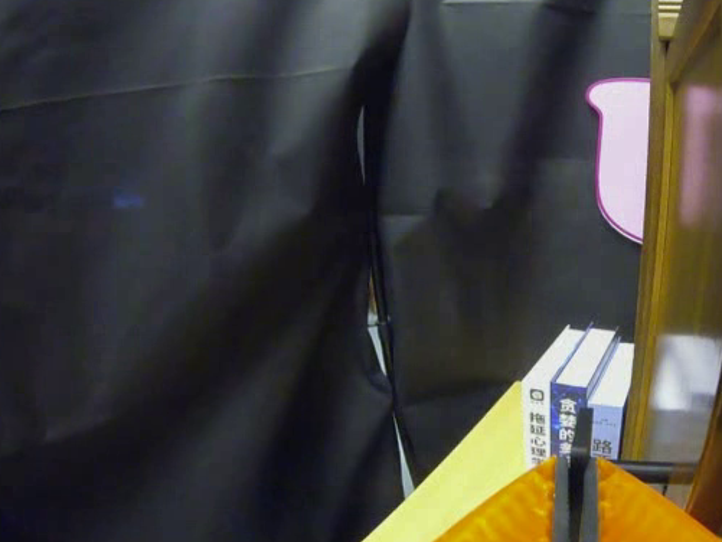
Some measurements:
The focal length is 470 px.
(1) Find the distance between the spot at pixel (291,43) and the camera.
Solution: It's roughly 507 millimeters from the lens.
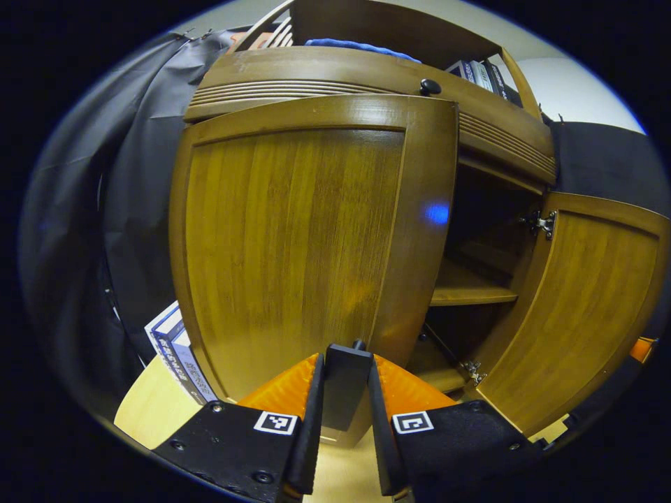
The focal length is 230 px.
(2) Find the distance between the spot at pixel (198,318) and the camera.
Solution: It's roughly 228 millimeters from the lens.
